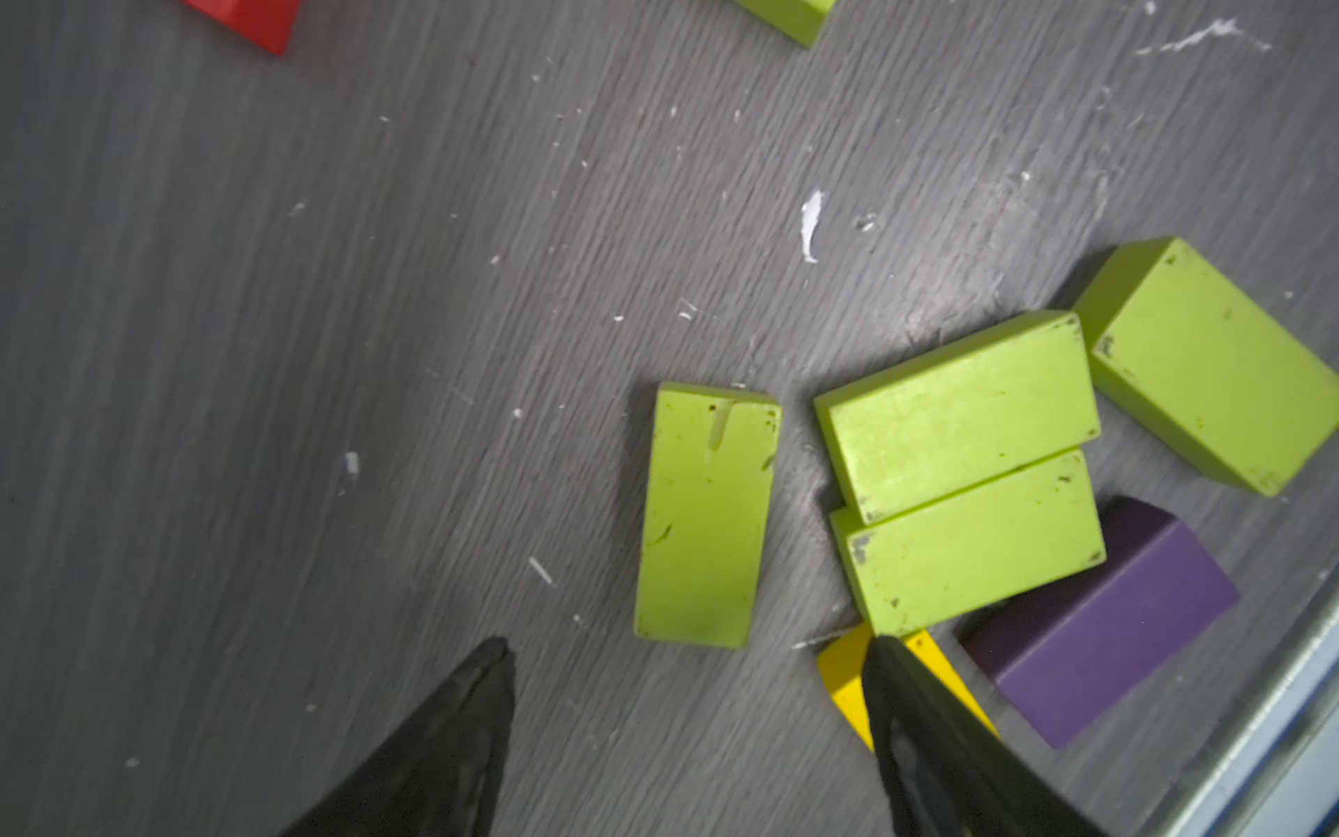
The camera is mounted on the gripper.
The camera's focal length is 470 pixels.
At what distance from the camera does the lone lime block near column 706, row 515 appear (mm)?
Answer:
Depth: 112 mm.
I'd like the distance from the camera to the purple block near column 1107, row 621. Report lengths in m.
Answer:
Close to 0.118 m.
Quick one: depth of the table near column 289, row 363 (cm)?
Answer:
Its depth is about 12.0 cm.
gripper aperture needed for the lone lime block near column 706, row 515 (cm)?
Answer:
2.9 cm, roughly.
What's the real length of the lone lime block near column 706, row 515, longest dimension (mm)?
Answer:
Roughly 60 mm.
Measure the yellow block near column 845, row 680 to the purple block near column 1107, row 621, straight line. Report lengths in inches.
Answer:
I'd say 2.7 in.
